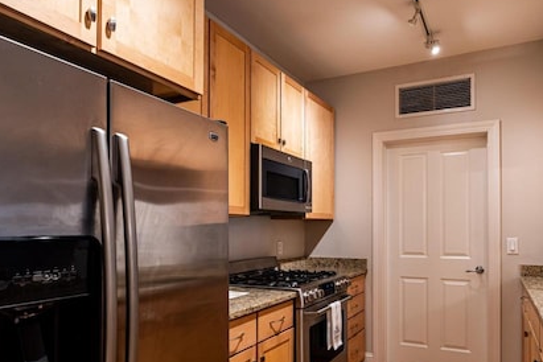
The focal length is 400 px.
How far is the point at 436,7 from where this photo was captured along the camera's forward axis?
2621 mm

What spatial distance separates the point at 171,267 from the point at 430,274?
2780 millimetres

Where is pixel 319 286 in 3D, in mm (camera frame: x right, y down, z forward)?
(308, 675, 2511)

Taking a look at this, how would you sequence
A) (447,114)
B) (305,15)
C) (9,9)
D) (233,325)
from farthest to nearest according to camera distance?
(447,114) → (305,15) → (233,325) → (9,9)

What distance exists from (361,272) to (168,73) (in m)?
2.47

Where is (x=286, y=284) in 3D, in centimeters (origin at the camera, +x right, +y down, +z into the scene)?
(9, 65, 245)

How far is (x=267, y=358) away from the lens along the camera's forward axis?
2041 mm

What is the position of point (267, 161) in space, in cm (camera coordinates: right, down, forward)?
(-2, -12, 266)

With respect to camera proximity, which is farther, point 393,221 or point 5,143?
point 393,221

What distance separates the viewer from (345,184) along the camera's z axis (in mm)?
3762

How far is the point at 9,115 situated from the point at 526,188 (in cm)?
326

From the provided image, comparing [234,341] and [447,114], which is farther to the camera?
[447,114]

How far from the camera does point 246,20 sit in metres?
2.93

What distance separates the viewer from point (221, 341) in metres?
1.46

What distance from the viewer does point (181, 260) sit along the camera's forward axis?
130cm

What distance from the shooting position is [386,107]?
11.9 feet

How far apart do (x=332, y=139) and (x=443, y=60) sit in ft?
3.78

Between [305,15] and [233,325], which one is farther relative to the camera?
[305,15]

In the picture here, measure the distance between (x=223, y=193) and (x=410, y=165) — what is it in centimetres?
253

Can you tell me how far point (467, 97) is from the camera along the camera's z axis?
10.7 feet

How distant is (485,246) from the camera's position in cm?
316

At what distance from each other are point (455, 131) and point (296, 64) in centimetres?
148

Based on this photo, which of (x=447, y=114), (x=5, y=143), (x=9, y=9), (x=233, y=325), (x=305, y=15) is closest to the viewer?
(x=5, y=143)
